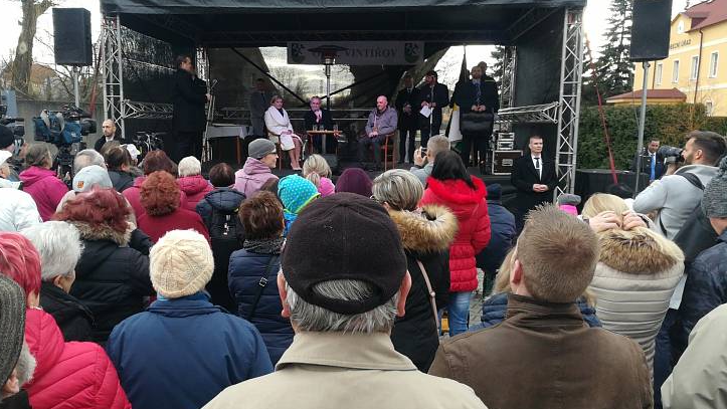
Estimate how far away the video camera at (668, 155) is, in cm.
570.1
